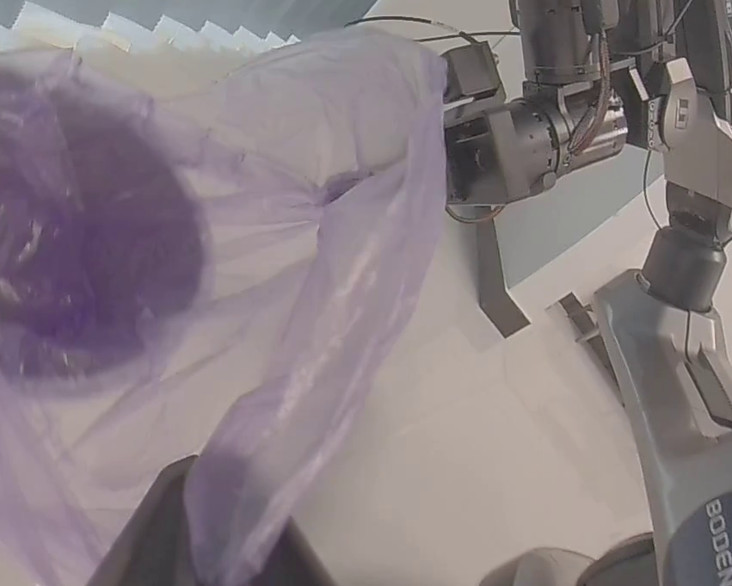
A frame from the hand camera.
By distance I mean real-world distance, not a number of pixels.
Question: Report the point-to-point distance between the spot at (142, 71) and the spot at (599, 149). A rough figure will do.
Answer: 82 cm

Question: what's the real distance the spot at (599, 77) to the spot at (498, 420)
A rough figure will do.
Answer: 87 cm

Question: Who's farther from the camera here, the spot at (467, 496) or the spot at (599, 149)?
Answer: the spot at (467, 496)

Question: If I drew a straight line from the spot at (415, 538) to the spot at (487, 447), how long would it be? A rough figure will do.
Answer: 35 cm

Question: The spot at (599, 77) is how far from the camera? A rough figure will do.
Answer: 29 cm

